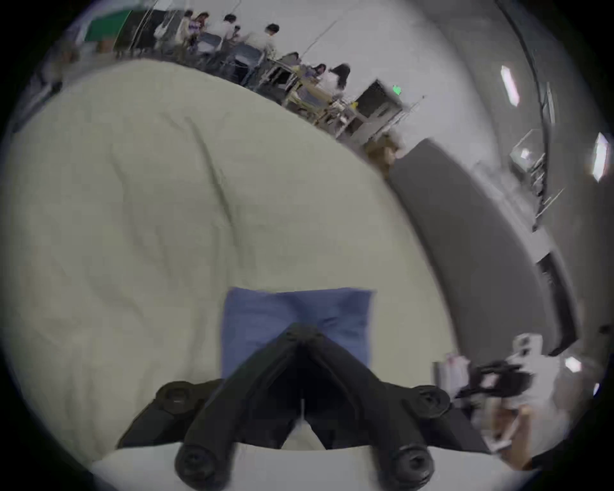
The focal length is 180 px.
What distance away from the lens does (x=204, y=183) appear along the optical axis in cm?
27.9

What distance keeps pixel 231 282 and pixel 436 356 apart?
58.2 centimetres

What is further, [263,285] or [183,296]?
[263,285]

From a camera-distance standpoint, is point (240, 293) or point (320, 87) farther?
point (320, 87)

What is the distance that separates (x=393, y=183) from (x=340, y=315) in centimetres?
125.3

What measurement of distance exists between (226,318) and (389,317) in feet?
1.099

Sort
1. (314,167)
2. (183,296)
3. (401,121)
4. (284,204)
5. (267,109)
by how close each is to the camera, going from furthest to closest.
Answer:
(401,121) > (267,109) > (314,167) > (284,204) > (183,296)

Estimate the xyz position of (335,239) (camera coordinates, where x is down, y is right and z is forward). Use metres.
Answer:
(-0.014, 0.063, 0.400)

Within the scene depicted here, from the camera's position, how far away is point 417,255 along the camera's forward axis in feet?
2.183

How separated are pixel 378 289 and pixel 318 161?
0.471m

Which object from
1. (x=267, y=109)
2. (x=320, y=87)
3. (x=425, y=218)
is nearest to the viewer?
(x=267, y=109)

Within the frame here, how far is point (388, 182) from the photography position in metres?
1.212

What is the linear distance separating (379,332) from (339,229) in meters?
0.249

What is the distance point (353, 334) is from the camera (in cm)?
27.2

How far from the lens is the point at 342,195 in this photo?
549mm

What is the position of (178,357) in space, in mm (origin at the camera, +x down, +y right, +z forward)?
(119, -137, 138)

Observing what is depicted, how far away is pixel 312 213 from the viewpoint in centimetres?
40.6

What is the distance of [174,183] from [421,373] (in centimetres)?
65.8

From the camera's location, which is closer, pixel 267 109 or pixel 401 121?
pixel 267 109

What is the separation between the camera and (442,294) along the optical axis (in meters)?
0.639

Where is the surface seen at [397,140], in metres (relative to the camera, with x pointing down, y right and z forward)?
(-3.383, 2.874, 4.684)

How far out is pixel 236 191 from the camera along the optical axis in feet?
1.025

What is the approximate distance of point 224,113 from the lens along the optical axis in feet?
1.488
